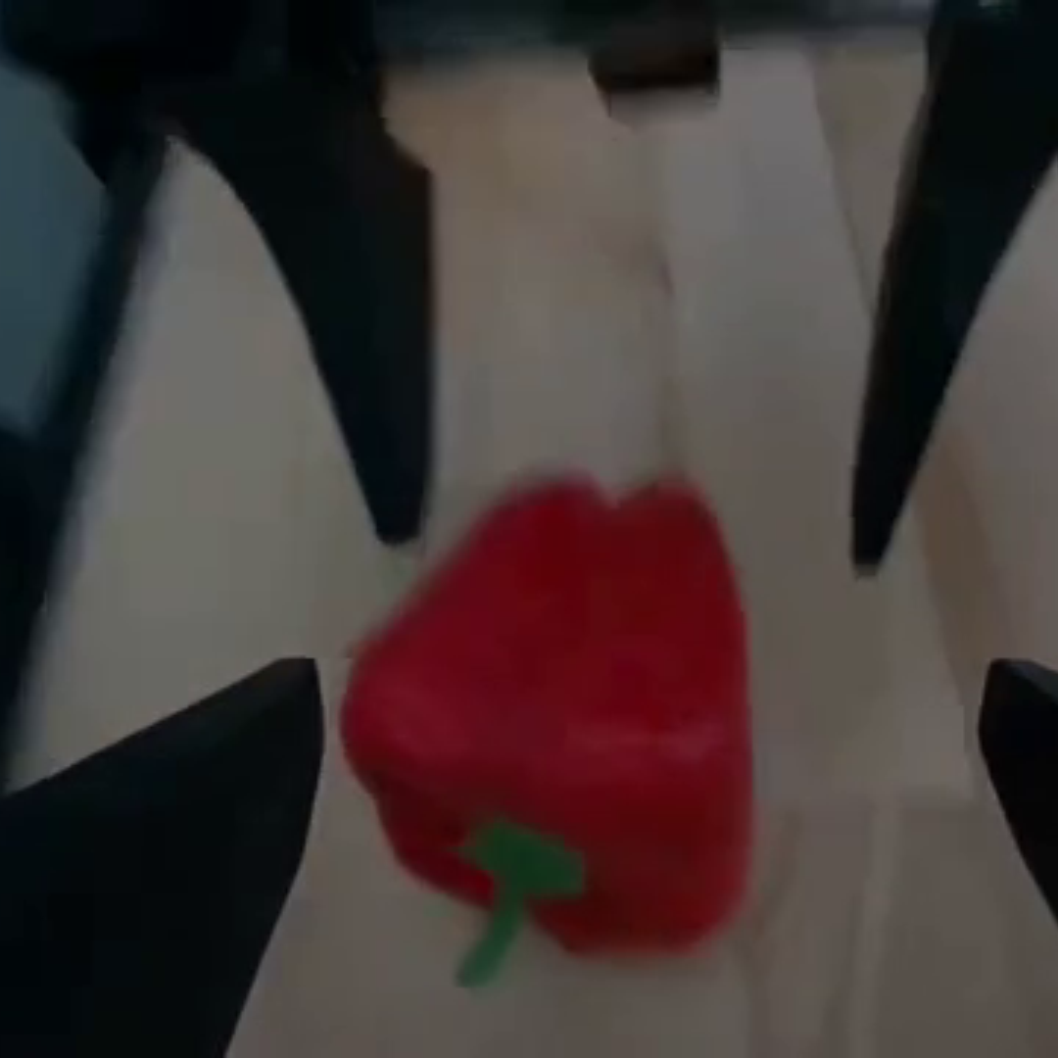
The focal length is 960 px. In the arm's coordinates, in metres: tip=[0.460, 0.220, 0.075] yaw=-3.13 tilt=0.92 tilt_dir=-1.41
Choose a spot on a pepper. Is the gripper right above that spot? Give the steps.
Pepper: at (562, 706)
Going straight down, the gripper lands at: (681, 753)
Offset right in the picture ≈ -0.016 m
Offset up in the picture ≈ 0.007 m
Picture right, in the arm's axes = (cos(yaw), sin(yaw)) = (cos(-3.13), sin(-3.13)) = (-1.000, -0.012)
Picture up, in the arm's axes = (-sin(yaw), cos(yaw)) = (0.012, -1.000)
Move = offset right × picture right + offset up × picture up = -0.016 × (-1.000, -0.012) + 0.007 × (0.012, -1.000) = (0.016, -0.007) m
Goal = tip + move = (0.460, 0.220) + (0.016, -0.007) = (0.476, 0.213) m
Distance to move = √(0.016² + (-0.007)²) = 0.017 m
Lined up (within 0.02 m)? 0.017 < 0.02, so yes
